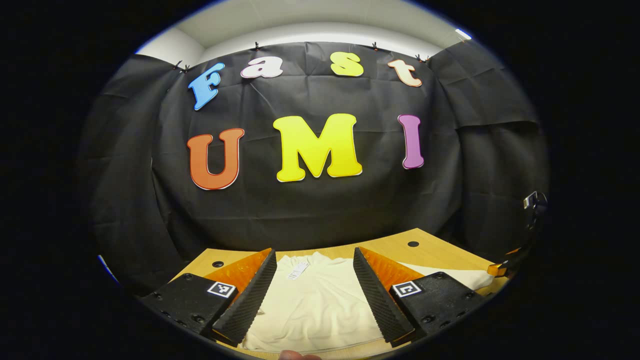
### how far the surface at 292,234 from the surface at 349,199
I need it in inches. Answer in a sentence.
The vector from the surface at 292,234 to the surface at 349,199 has a length of 11.2 inches.

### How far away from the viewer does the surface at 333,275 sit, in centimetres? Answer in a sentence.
The range from the camera to the surface at 333,275 is 40.4 centimetres.

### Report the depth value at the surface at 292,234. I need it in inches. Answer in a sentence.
From the lens, the surface at 292,234 is about 24.1 inches away.

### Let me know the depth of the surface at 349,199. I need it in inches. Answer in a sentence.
The range from the camera to the surface at 349,199 is 24.6 inches.

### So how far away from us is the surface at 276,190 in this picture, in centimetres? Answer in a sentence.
The camera sees the surface at 276,190 at a depth of 59.3 centimetres.

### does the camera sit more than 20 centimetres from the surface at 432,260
Yep.

